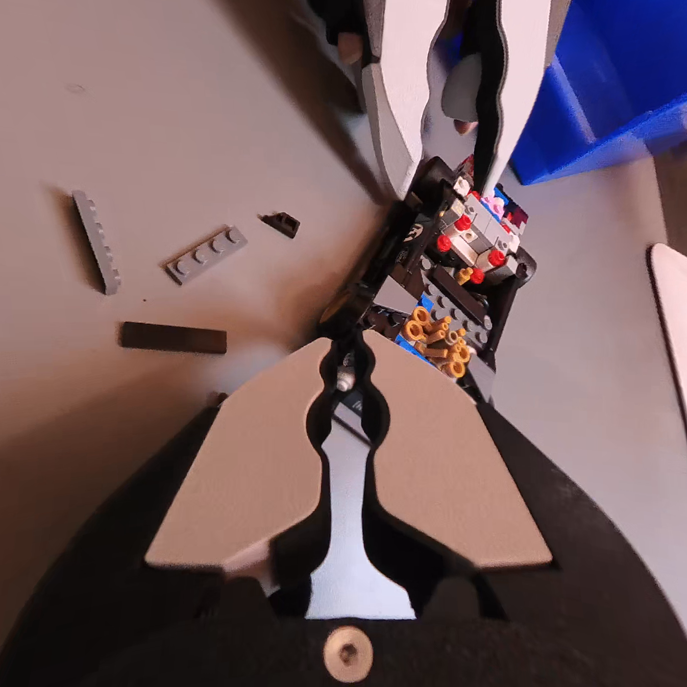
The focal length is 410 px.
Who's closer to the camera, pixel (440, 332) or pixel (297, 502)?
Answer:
Between pixel (440, 332) and pixel (297, 502), the lens is nearest to pixel (297, 502).
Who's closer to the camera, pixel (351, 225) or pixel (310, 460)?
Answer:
Between pixel (351, 225) and pixel (310, 460), the lens is nearest to pixel (310, 460).
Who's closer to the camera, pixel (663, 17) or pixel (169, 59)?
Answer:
Between pixel (663, 17) and pixel (169, 59), the lens is nearest to pixel (169, 59).
